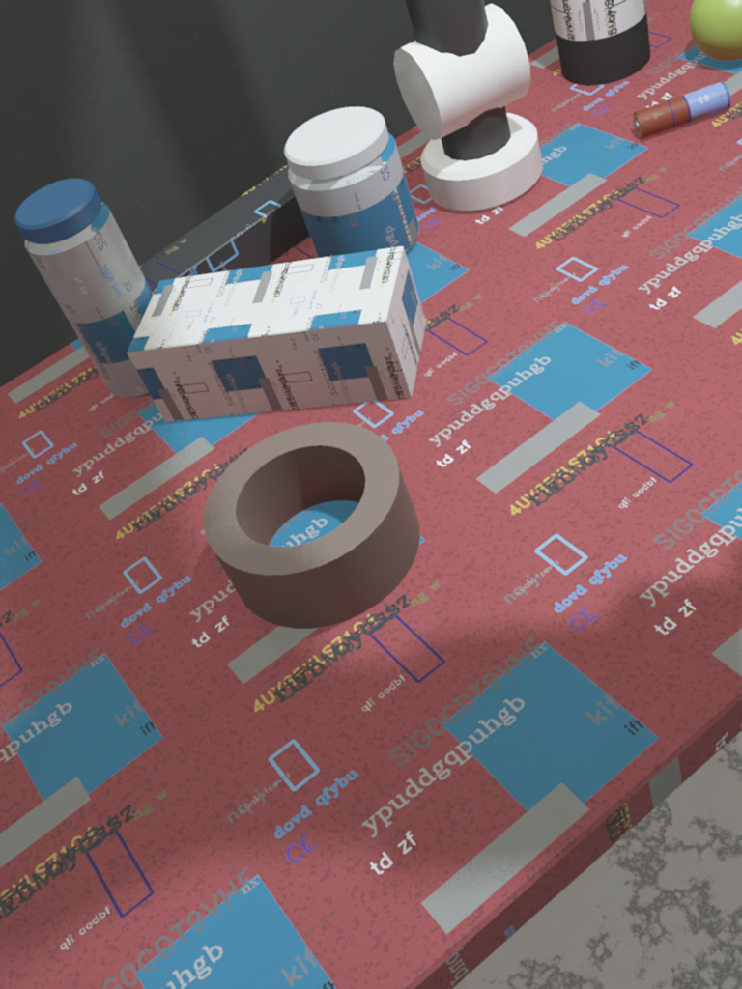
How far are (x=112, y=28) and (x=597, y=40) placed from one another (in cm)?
47.1

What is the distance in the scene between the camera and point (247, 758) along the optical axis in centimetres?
55.6

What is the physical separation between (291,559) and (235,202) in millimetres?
408

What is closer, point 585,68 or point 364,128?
point 364,128

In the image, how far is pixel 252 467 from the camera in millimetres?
634

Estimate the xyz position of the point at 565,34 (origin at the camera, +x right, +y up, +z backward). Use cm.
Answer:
(16.1, 38.1, -90.5)

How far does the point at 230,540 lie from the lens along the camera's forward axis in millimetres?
598

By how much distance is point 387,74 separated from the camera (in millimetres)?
1257

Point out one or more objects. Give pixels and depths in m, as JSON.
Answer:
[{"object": "battery", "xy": [682, 110], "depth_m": 0.830}, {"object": "jar", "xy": [89, 274], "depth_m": 0.714}]

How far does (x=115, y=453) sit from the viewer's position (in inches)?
29.85

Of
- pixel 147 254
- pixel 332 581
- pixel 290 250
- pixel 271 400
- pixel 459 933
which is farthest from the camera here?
pixel 147 254

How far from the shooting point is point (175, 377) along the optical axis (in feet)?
2.400

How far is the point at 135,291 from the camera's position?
74.3 cm

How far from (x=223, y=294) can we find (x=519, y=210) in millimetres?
243

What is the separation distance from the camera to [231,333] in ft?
2.303

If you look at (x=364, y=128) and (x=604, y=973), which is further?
(x=604, y=973)

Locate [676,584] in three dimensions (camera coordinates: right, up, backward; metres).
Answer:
(0.156, -0.046, -0.557)

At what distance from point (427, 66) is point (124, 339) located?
0.285 m
